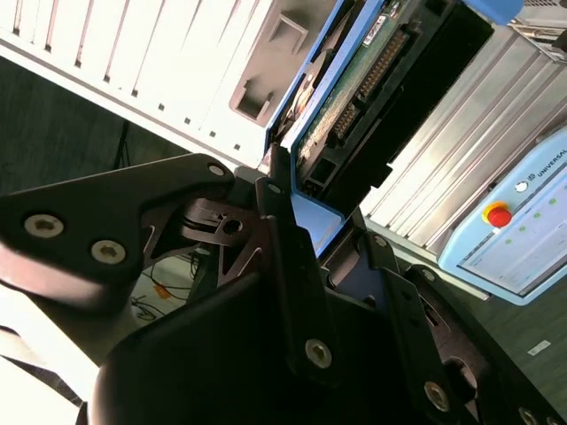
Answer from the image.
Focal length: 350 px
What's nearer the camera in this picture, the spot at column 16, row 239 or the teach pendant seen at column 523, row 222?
The spot at column 16, row 239
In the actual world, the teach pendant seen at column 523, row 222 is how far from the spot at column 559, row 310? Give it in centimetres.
173.4 centimetres
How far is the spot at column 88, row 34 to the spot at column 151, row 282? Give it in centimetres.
129.3 centimetres
